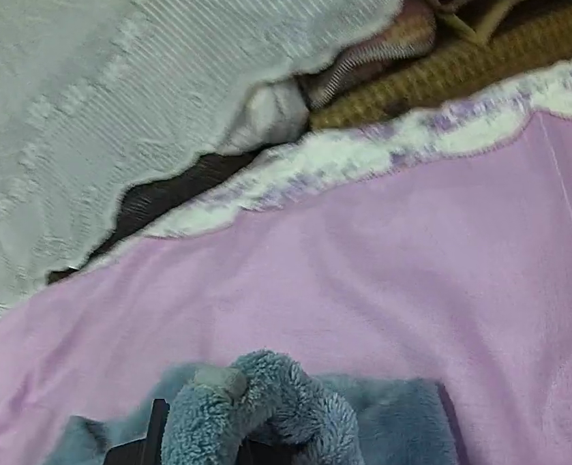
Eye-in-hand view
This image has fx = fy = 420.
Input: Please give distance of the spot at pixel (265, 95) from the spot at pixel (543, 316). Use cm. A rough figure will do. Leave out the unit.
Output: 35
Input: The spot at pixel (294, 247) is how far from the camera? Use cm. A rough figure will do. Leave out the unit.
Output: 27
Input: How far into the scene is the spot at pixel (265, 95), counting from the camera? Use cm. A rough figure will do. Leave out the unit.
Output: 43
Input: depth from camera for the spot at pixel (118, 268)
Use cm. A rough figure will do. Leave out the unit.
Output: 39
Input: Please tell me the depth of the spot at pixel (512, 43) as seen from the camera. Use cm. A rough figure will do. Leave out the unit.
Output: 33
